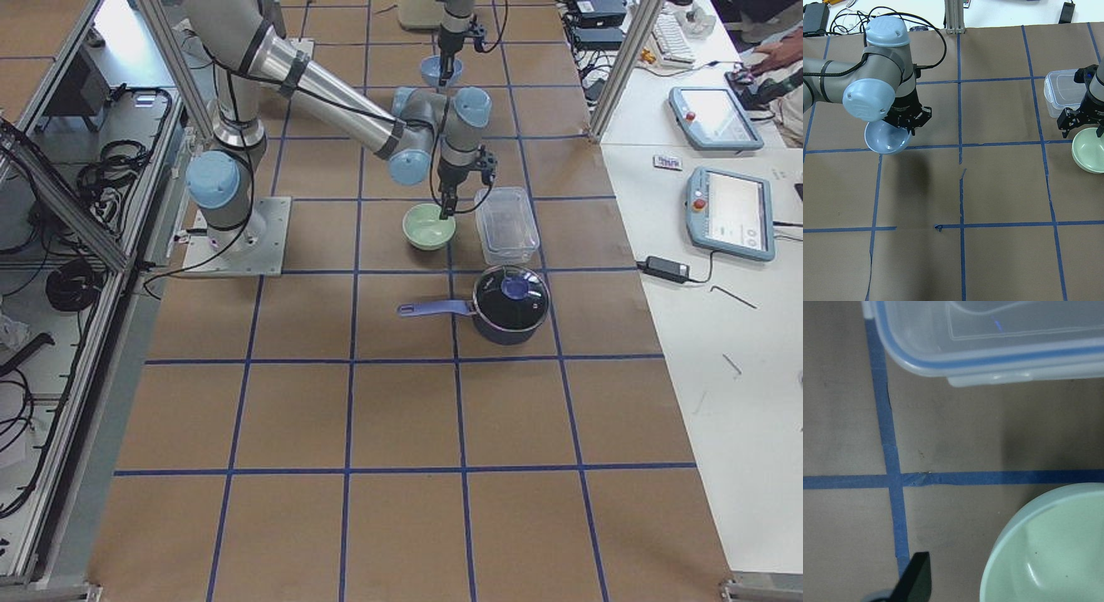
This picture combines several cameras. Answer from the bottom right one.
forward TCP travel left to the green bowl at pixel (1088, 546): 5.5 cm.
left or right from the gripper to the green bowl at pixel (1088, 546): Right.
